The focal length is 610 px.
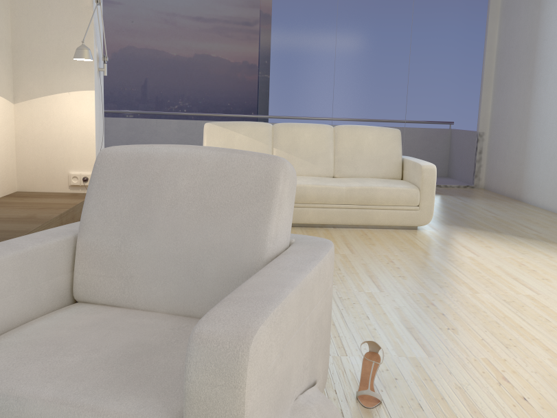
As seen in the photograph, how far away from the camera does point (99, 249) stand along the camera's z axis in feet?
5.96

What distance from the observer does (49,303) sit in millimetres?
1778

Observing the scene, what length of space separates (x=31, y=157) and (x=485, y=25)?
5938 mm

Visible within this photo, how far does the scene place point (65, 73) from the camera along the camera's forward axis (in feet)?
17.7

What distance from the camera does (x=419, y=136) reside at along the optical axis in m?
8.28

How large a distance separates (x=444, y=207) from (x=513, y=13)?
289 cm

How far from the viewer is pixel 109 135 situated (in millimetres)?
9132

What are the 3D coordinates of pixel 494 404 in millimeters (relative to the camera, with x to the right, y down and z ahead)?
(747, 675, 2097)

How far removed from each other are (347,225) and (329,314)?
3399mm

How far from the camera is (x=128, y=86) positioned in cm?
1262

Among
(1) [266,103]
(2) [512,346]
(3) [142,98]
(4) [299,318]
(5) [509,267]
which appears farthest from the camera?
(3) [142,98]

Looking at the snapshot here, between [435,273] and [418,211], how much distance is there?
1.46 meters

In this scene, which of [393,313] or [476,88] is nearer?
[393,313]

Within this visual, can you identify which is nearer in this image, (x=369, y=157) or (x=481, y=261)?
(x=481, y=261)

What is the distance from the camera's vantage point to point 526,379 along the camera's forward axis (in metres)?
2.30

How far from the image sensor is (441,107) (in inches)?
324

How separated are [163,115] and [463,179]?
7.22 meters

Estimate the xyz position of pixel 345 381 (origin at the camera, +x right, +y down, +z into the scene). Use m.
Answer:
(0.25, 0.63, 2.24)

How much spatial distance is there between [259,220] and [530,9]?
21.9 feet

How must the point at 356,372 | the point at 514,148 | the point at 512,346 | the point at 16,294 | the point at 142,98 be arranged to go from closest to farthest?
the point at 16,294 < the point at 356,372 < the point at 512,346 < the point at 514,148 < the point at 142,98

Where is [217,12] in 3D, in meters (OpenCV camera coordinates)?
(-1.39, -4.46, 13.88)

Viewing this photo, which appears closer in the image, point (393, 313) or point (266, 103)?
point (393, 313)

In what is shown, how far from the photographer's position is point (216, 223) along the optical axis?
68.0 inches
